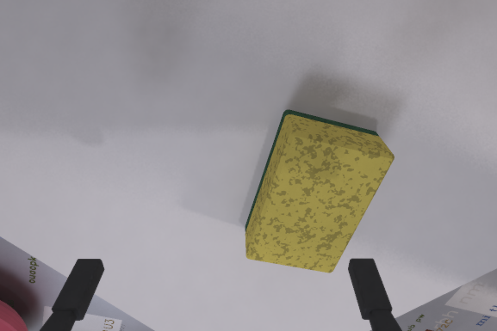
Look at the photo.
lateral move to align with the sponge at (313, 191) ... 4.4 cm to the right.
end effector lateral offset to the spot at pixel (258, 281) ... 1.6 cm to the right.
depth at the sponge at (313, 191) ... 19.9 cm.
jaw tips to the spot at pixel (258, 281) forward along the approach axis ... 8.0 cm.
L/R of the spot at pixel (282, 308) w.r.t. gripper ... Right.
